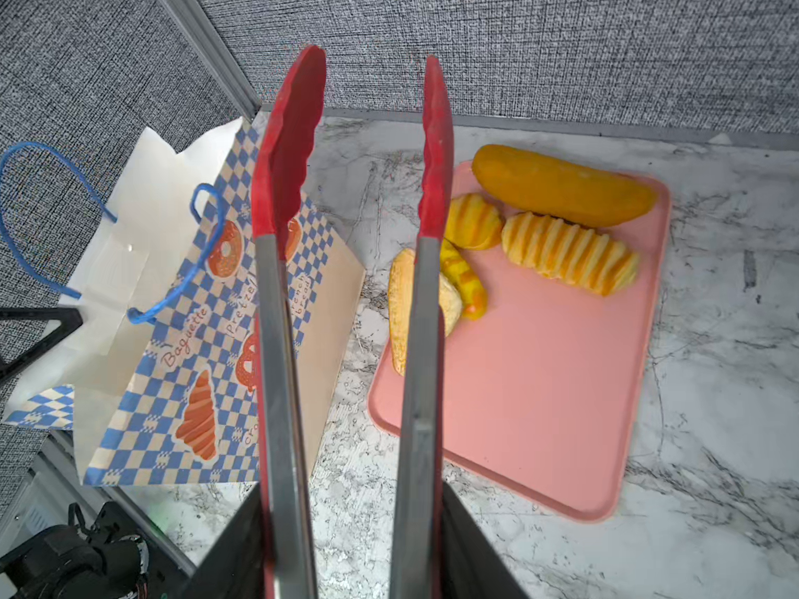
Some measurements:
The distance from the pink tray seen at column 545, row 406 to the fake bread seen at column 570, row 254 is 16.1 centimetres.
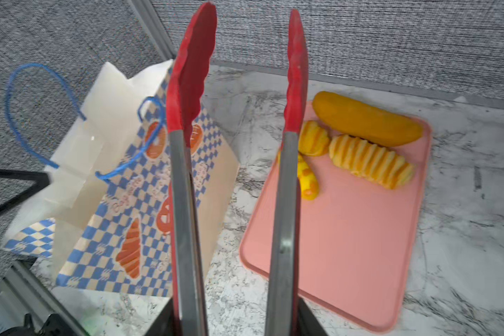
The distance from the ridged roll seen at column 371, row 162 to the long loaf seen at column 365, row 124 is 7.4 centimetres.
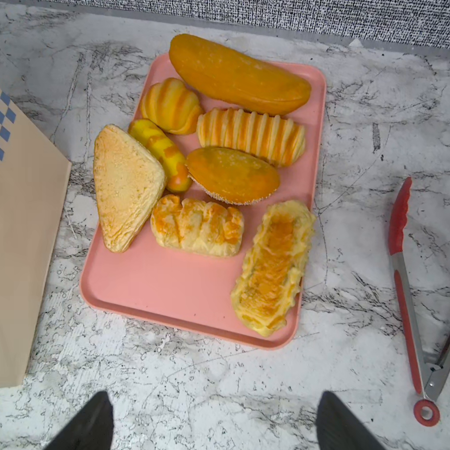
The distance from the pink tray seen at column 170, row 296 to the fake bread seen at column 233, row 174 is 15.7 centimetres.
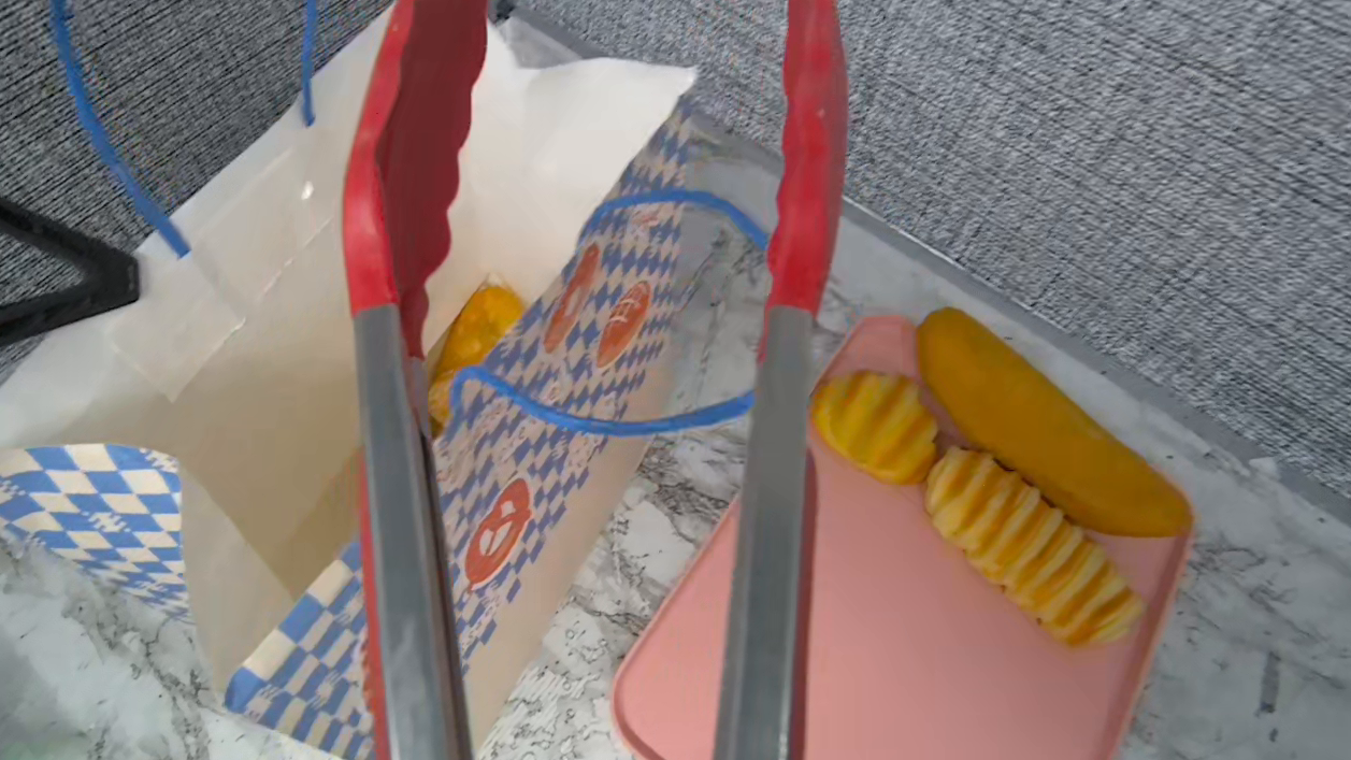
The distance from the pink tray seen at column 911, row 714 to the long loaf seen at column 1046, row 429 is 20.4 centimetres.
